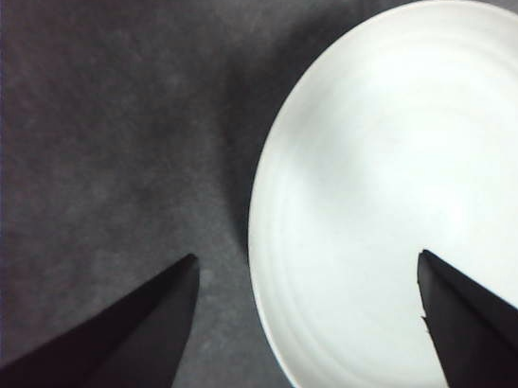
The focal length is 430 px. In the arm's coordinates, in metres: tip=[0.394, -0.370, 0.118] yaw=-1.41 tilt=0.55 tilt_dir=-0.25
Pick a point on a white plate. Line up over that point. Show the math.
White plate: pixel (442, 132)
Where the gripper would land: (276, 250)
Offset right in the picture ~ 0.090 m
Offset up in the picture ~ 0.058 m
Picture right, in the arm's axes = (cos(yaw), sin(yaw)) = (cos(-1.41), sin(-1.41)) = (0.160, -0.987)
Picture up, in the arm's axes = (-sin(yaw), cos(yaw)) = (0.987, 0.160)
Move = offset right * picture right + offset up * picture up = 0.090 * (0.160, -0.987) + 0.058 * (0.987, 0.160) = (0.072, -0.080) m
New position = tip + move = (0.394, -0.370) + (0.072, -0.080) = (0.466, -0.450) m
Length of the move = sqrt(0.072**2 + (-0.080)**2) = 0.108 m
Lined up before moving (within 0.02 m)? 0.108 >= 0.02, so no
